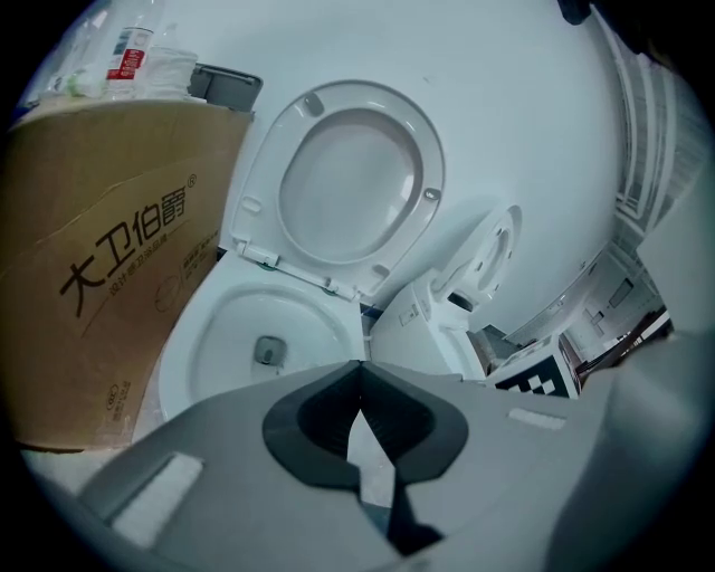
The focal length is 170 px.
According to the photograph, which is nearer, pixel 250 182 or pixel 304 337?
pixel 250 182

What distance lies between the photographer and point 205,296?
228 millimetres

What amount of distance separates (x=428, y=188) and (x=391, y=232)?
0.381 ft

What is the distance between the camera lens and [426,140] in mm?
236

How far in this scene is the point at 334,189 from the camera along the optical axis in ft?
0.931

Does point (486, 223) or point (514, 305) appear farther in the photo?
point (514, 305)

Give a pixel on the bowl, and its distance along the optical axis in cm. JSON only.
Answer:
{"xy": [222, 325], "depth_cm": 28.7}

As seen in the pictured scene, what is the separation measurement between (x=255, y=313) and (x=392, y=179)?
42.2 centimetres

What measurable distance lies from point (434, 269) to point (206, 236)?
944mm

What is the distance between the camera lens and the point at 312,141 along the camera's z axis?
0.224 m

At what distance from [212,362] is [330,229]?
0.352m

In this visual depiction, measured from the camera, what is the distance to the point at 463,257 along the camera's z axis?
0.576 metres

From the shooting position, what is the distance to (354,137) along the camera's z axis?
23.4 centimetres

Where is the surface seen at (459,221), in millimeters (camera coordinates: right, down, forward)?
(447, -273, 660)

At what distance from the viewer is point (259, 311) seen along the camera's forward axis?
1.225 ft

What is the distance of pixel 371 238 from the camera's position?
0.353m

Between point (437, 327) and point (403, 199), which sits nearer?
point (403, 199)

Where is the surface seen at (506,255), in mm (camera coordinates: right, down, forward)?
(715, -135, 659)
